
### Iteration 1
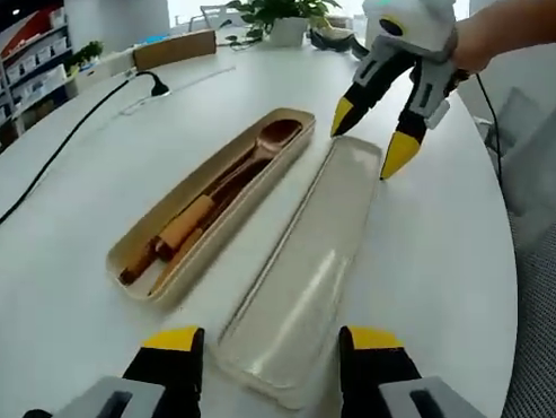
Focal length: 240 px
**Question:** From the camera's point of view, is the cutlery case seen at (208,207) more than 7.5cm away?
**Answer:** Yes

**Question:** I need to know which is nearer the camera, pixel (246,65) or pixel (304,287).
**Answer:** pixel (304,287)


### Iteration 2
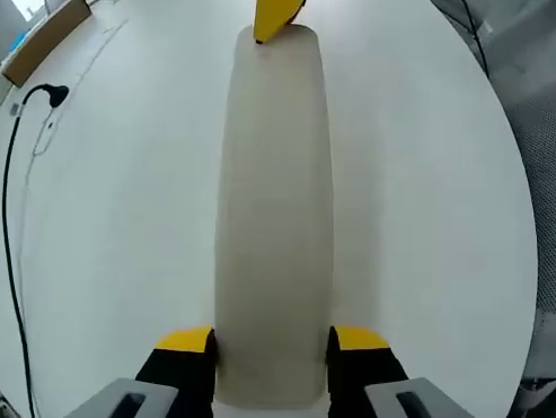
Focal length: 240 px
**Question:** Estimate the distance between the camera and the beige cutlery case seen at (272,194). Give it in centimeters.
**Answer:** 10.5

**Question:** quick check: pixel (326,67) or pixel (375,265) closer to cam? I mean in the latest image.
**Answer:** pixel (375,265)

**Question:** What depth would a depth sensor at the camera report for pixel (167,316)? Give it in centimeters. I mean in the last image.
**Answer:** 13.3

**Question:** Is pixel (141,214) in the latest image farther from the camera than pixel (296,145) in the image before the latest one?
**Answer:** No

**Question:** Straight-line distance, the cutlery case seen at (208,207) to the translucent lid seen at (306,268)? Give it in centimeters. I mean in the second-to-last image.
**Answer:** 7.9

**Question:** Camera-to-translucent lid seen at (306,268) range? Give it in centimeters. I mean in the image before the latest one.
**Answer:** 14.7

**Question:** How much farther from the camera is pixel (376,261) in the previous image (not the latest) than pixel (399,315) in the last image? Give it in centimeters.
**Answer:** 2.2

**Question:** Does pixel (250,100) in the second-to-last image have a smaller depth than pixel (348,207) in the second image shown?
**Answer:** No

